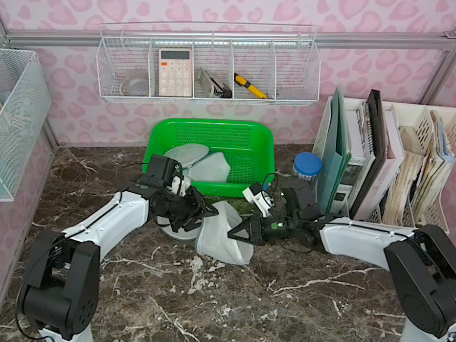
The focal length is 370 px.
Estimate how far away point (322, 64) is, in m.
1.055
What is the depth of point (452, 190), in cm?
104.5
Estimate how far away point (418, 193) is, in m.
0.924
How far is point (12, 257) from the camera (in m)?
1.025
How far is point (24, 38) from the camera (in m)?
0.959
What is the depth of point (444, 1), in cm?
91.8
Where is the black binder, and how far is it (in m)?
(374, 107), 0.875 m
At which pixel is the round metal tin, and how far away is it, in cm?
(137, 87), 97.4 cm
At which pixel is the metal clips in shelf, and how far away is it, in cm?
(224, 91), 93.0 cm
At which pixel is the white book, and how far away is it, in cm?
(383, 184), 90.2 cm
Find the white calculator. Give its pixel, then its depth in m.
(175, 75), 0.969 m
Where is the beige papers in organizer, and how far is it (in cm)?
(420, 174), 88.7 cm
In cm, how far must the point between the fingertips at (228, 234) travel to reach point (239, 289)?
14.5
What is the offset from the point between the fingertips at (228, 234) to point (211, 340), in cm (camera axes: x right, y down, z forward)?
-4.3, 23.3, -5.1
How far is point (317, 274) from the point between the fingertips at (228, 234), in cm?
26.0
